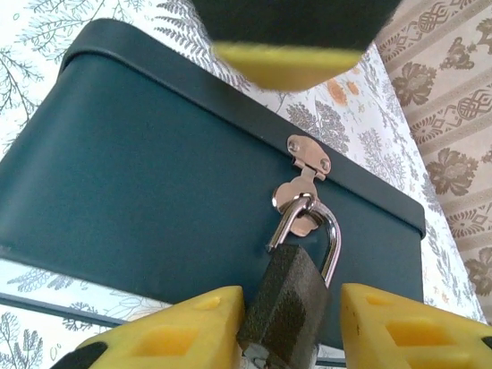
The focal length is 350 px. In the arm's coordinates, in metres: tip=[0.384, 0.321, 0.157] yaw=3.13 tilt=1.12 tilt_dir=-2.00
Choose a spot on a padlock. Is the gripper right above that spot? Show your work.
Padlock: at (277, 336)
Spot straight below the gripper: (293, 301)
Error right in the image ≈ -0.010 m
Error up in the image ≈ -0.009 m
Image right, in the arm's axes = (cos(yaw), sin(yaw)) = (cos(3.13), sin(3.13)) = (-1.000, 0.012)
Image up, in the arm's axes = (-sin(yaw), cos(yaw)) = (-0.012, -1.000)
Move = error right × image right + error up × image up = -0.010 × (-1.000, 0.012) + (-0.009) × (-0.012, -1.000) = (0.010, 0.009) m
Goal = tip + move = (0.384, 0.321) + (0.010, 0.009) = (0.394, 0.330) m
Length of the move = √(0.010² + 0.009²) = 0.013 m
Lined up (within 0.02 m)? 0.013 < 0.02, so yes
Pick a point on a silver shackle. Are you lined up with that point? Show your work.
Silver shackle: at (305, 204)
Spot straight below the gripper: (293, 301)
Error right in the image ≈ 0.012 m
Error up in the image ≈ 0.033 m
Image right, in the arm's axes = (cos(yaw), sin(yaw)) = (cos(3.13), sin(3.13)) = (-1.000, 0.012)
Image up, in the arm's axes = (-sin(yaw), cos(yaw)) = (-0.012, -1.000)
Move = error right × image right + error up × image up = 0.012 × (-1.000, 0.012) + 0.033 × (-0.012, -1.000) = (-0.012, -0.033) m
Goal = tip + move = (0.384, 0.321) + (-0.012, -0.033) = (0.372, 0.288) m
Length of the move = √((-0.012)² + (-0.033)²) = 0.035 m
Lined up (within 0.02 m)? 0.035 ≥ 0.02, so no
